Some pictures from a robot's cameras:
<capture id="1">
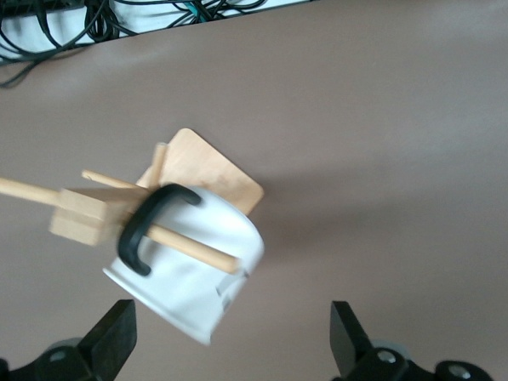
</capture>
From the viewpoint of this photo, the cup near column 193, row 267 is 217 mm away.
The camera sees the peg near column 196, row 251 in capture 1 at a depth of 187 mm.
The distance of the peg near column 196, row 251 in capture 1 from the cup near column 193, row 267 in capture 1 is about 35 mm.
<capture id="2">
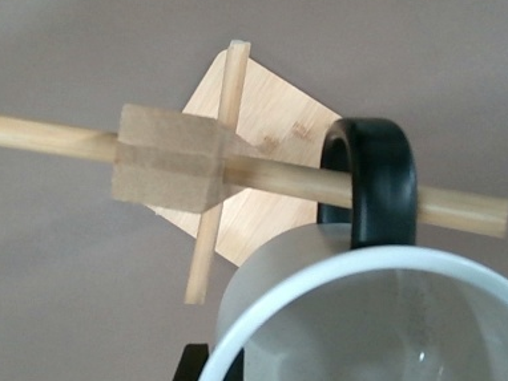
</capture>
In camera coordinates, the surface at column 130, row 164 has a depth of 133 mm.
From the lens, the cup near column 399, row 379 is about 184 mm away.
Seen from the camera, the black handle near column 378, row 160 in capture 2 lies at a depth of 126 mm.
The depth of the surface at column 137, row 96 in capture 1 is 516 mm.
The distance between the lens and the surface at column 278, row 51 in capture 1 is 515 mm.
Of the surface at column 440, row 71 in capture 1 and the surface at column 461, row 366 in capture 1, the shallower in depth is the surface at column 461, row 366 in capture 1.
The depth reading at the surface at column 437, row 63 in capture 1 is 514 mm.
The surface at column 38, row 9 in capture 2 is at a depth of 478 mm.
